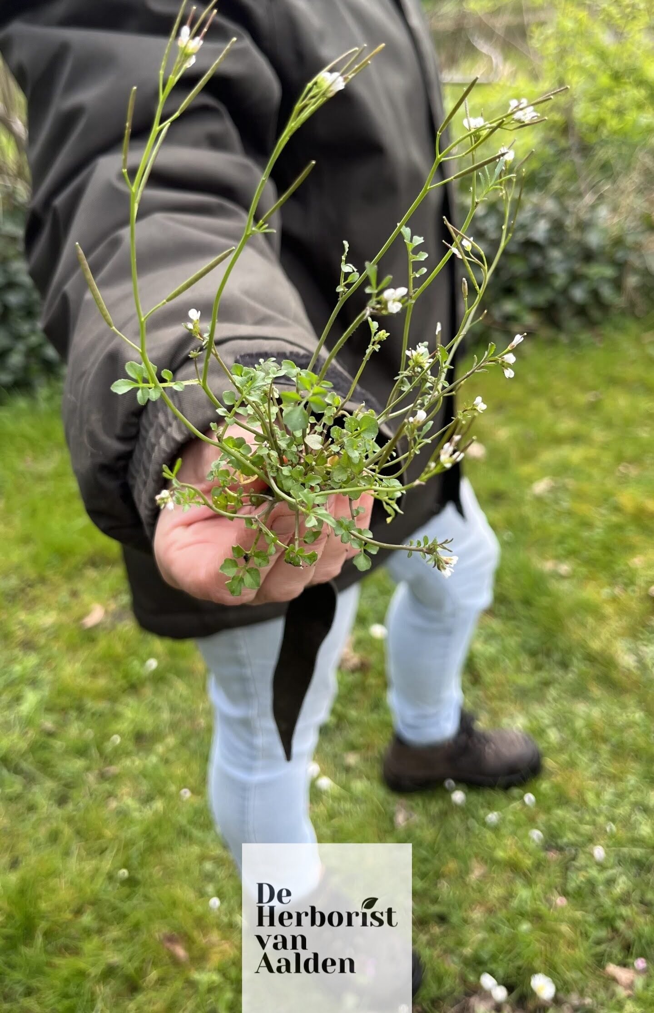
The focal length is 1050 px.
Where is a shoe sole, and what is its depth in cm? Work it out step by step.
Pixel: (468, 781)
Edge pixels: (387, 785), (539, 771)
Size in pixels = sqrt((539 - 387)^2 + (785 - 771)^2) = 153 px
True size ≈ 26.2 cm
Distance from the camera = focal length * true size / size in pixels = 1050 * 26.2 / 153 = 179.8 cm
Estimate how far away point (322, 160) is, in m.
1.170
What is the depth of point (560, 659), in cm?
206.0
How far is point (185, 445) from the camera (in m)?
0.952
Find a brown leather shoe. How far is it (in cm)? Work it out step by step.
Pixel: (463, 760)
Edge pixels: (383, 766), (539, 753)
Size in pixels = sqrt((539 - 383)^2 + (766 - 753)^2) = 157 px
True size ≈ 26.6 cm
Distance from the camera = focal length * true size / size in pixels = 1050 * 26.6 / 157 = 177.9 cm
